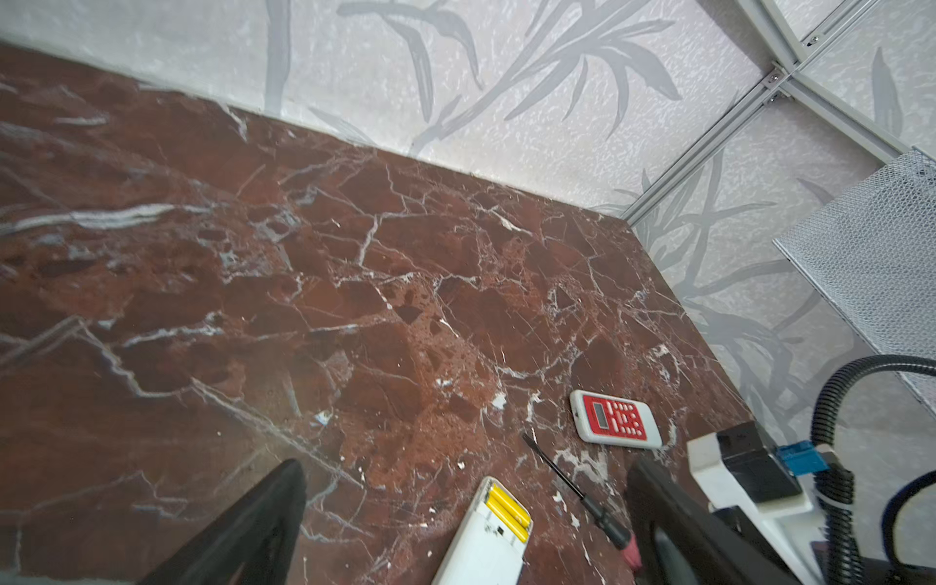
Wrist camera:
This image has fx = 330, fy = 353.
Q1. left/right + up/down from the gripper axis to the screwdriver
Measure in millimetres. Return JSON. Use signs: + is right and down.
A1. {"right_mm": 126, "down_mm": 197}

Q2. How much approach distance remains between the fingertips and the screwdriver, in millimetres? Return JSON.
A2. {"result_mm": 92}

